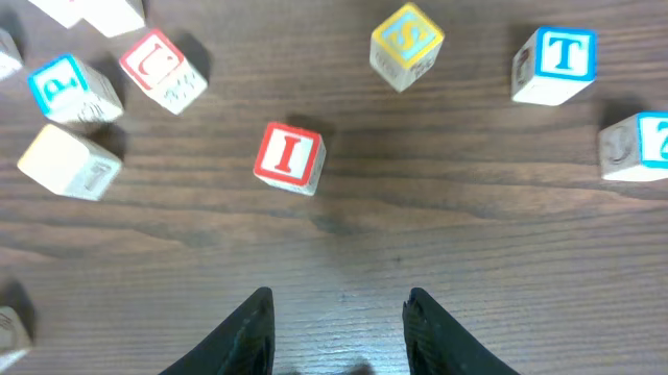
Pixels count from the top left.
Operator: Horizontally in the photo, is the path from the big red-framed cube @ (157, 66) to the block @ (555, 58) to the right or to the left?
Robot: Right.
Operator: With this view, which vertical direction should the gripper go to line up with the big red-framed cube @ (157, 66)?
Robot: Up.
